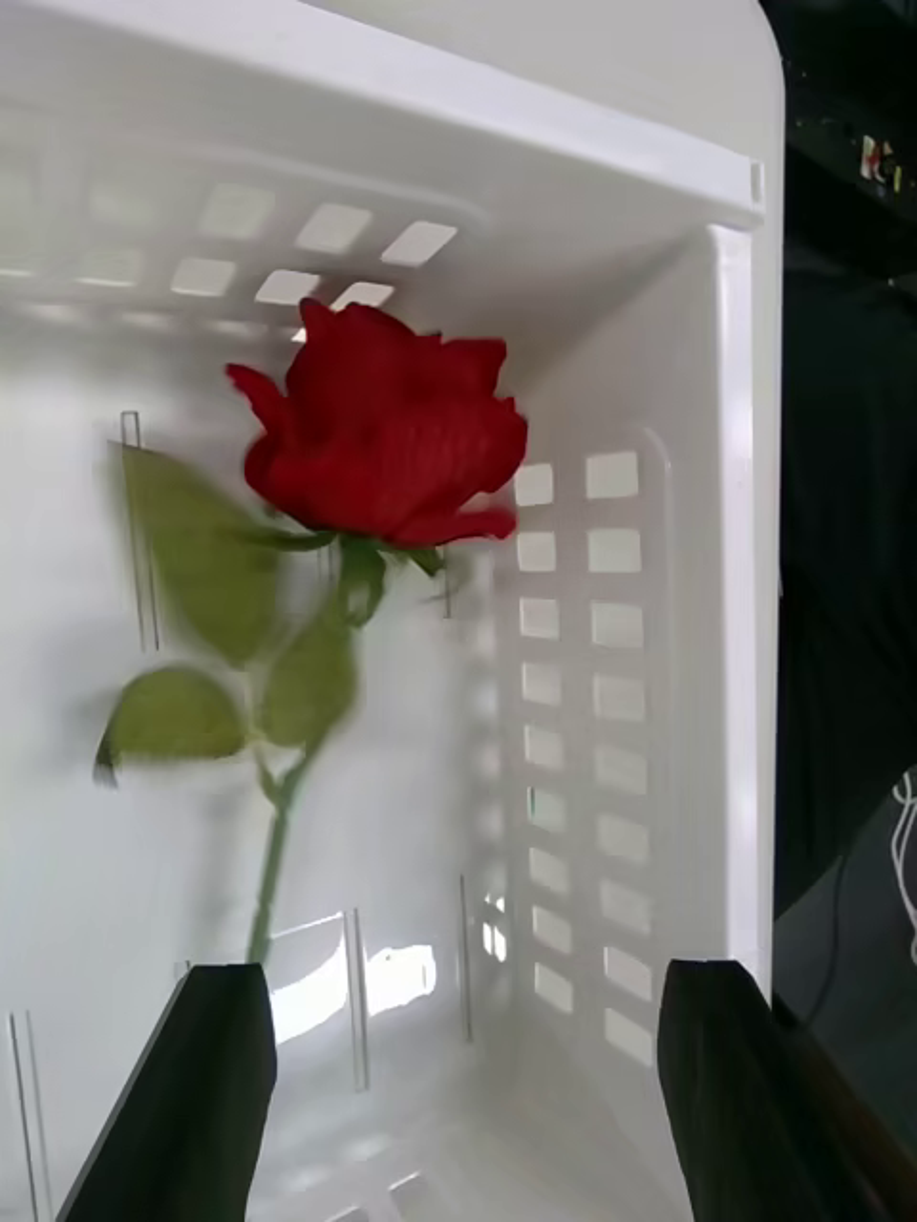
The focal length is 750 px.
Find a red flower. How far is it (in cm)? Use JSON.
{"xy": [367, 422], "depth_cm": 19.9}
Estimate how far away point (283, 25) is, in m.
0.14
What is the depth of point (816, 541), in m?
0.74
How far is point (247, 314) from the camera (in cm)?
22.8
